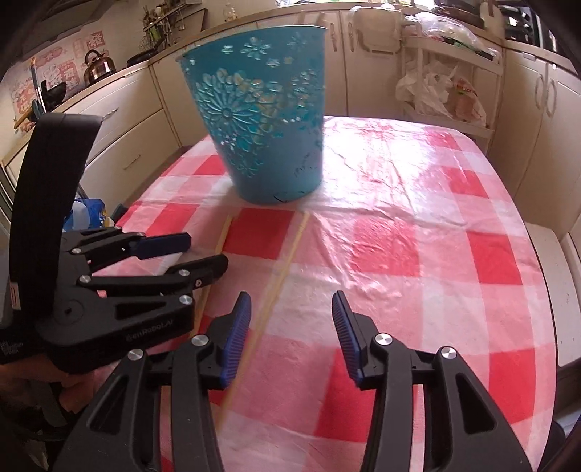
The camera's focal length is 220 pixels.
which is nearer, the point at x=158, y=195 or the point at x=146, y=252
point at x=146, y=252

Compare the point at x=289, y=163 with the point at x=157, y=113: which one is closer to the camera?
point at x=289, y=163

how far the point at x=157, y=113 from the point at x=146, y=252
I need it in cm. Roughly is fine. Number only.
143

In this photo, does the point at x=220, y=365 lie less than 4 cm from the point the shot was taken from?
no

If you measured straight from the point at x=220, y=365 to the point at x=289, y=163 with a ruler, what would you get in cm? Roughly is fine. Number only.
16

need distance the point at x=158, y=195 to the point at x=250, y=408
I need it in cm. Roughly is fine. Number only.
27

